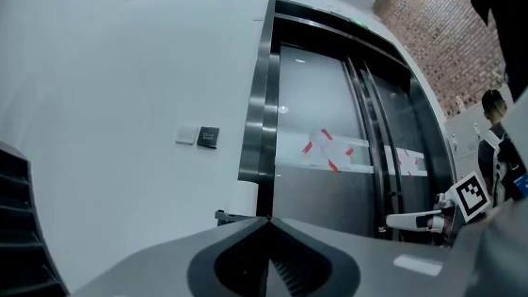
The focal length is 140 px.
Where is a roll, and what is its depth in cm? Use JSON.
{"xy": [242, 197], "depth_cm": 44.9}
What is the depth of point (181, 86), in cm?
66.1
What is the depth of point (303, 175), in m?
0.787
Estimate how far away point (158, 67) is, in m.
0.687
